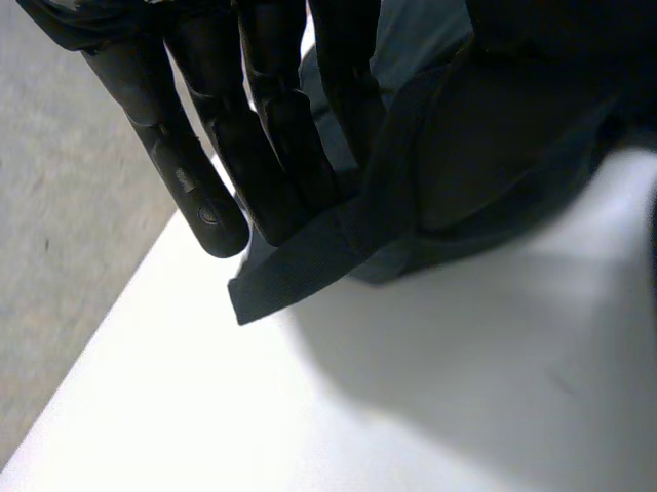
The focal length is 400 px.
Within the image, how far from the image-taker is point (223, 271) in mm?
445

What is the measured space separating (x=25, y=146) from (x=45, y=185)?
1.81 inches

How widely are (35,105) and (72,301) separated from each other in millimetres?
232

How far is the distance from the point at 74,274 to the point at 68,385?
0.133 m

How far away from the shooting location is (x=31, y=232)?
1.509 feet

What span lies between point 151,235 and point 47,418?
0.244m

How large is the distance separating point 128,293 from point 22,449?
204mm

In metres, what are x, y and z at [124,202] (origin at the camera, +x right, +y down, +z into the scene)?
(-0.262, -0.060, 0.513)

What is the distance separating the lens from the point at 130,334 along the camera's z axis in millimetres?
463

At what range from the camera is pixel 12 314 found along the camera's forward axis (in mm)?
456

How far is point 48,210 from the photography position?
1.534ft

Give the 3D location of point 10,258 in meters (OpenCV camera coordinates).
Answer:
(-0.360, 0.011, 0.451)

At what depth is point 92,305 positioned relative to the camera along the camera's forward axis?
0.502 meters

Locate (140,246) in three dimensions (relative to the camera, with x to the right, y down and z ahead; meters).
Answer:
(-0.249, -0.004, 0.528)

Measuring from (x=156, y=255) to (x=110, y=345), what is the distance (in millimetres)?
122

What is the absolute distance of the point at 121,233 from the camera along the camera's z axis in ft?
1.686

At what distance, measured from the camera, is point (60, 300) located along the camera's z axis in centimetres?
48.1

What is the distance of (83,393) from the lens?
452 millimetres
